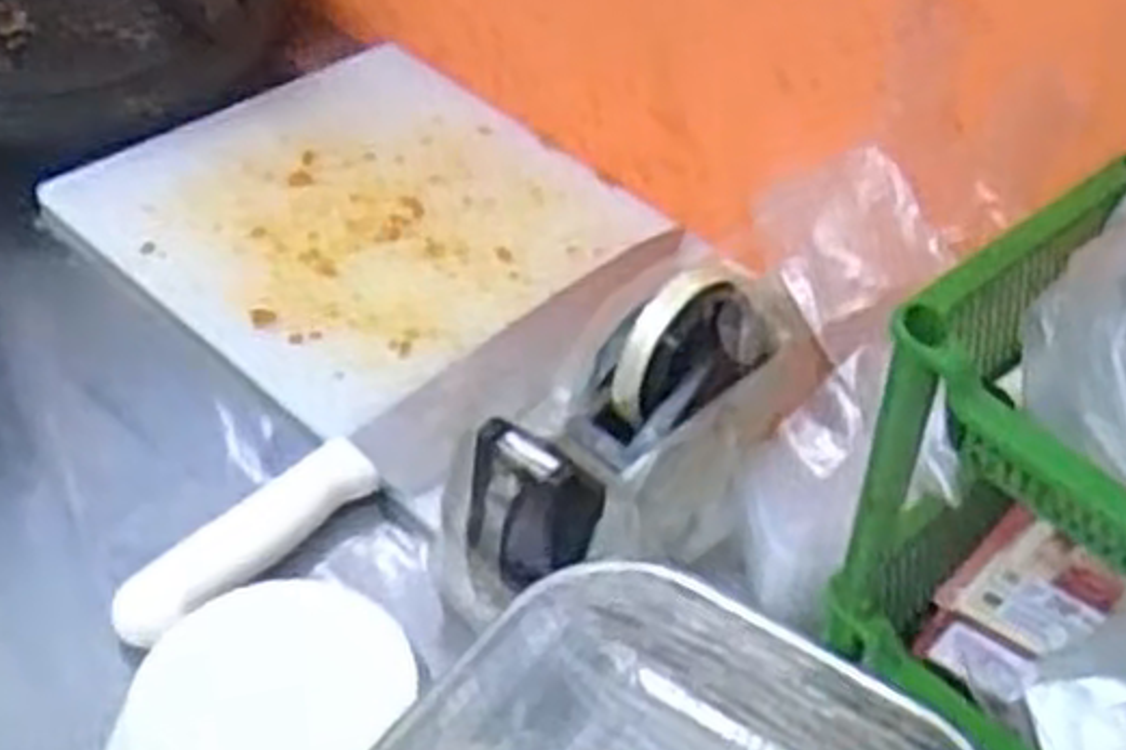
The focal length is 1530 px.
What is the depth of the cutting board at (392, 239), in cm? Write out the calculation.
Opposite edges: (39, 187), (667, 227)
Actual span ≈ 36.2 cm
Span in the image = √((667 − 39)² + (227 − 187)²) = 629 px
Distance from the camera = focal length × actual span ÷ span in the image = 1530 × 36.2 ÷ 629 = 88.1 cm
